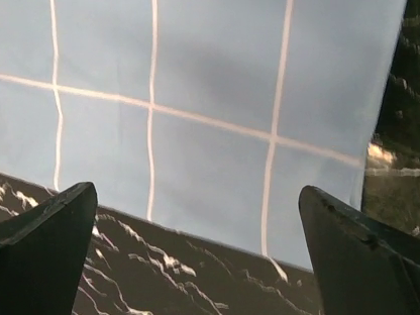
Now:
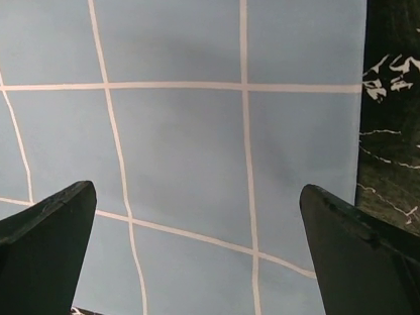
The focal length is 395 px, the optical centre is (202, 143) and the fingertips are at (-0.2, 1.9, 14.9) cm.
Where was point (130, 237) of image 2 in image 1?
[148, 125]
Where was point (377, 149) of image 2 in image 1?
[416, 38]
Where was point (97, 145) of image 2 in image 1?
[132, 26]
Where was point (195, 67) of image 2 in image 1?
out of view
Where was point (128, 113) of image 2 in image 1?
out of view
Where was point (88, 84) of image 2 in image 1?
out of view
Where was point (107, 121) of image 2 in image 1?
[148, 0]
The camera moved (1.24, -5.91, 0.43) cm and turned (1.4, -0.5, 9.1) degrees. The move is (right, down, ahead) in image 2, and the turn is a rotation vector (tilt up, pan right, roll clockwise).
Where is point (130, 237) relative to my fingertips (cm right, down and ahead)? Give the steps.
In image 1: (148, 125)
Lens distortion: small
With the camera's turn undone = (148, 125) rotated by (-1.4, 0.5, -9.1) degrees = (150, 143)
Parallax in y = 143 - 237 = -94 px
Pixels from centre = 143 - 143 = 0 px
Depth = (focal length · move down - pixels from centre · move ahead) / parallax = (395 · (-5.91) - 0 · 0.43) / (-94) = (-2334.45 - 0) / (-94) = -2334.45 / (-94) = 24.8 cm
Right of the camera = (x - centre x) · depth / focal length = (130 - 202) · 24.8 / 395 = -4.5 cm
Down from the camera = (y - centre y) · depth / focal length = (237 - 143) · 24.8 / 395 = 5.9 cm
From the fingertips = (right, down, depth) - fingertips = (-4.5, 5.9, 24.8) - (-0.2, 1.9, 14.9) = (-4.3, 4.0, 9.9) cm
Between the fingers? no
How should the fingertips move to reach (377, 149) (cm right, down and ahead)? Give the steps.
In image 1: (416, 38)
Lens distortion: small
With the camera's turn undone = (416, 38) rotated by (-1.4, 0.5, -9.1) degrees = (400, 15)
Parallax in y = 15 - 149 = -134 px
Pixels from centre = 15 - 143 = -128 px
Depth = (focal length · move down - pixels from centre · move ahead) / parallax = (395 · (-5.91) - (-128) · 0.43) / (-134) = (-2334.45 - (-55.04)) / (-134) = -2279.41 / (-134) = 17.0 cm
Right of the camera = (x - centre x) · depth / focal length = (377 - 202) · 17.0 / 395 = 7.5 cm
Down from the camera = (y - centre y) · depth / focal length = (149 - 143) · 17.0 / 395 = 0.3 cm
From the fingertips = (right, down, depth) - fingertips = (7.5, 0.3, 17.0) - (-0.2, 1.9, 14.9) = (7.7, -1.6, 2.1) cm
Between the fingers? no
